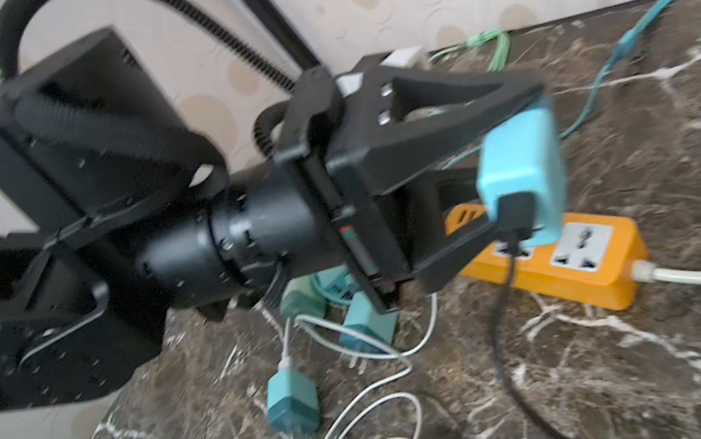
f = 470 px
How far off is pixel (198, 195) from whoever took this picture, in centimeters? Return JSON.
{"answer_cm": 23.1}
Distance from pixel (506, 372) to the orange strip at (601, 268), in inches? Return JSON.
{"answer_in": 3.7}
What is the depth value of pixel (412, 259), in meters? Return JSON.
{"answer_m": 0.211}
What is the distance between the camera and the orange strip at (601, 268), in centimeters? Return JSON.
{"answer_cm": 27.1}
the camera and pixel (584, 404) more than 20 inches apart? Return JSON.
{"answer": false}
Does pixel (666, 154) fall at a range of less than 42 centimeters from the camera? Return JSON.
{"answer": true}
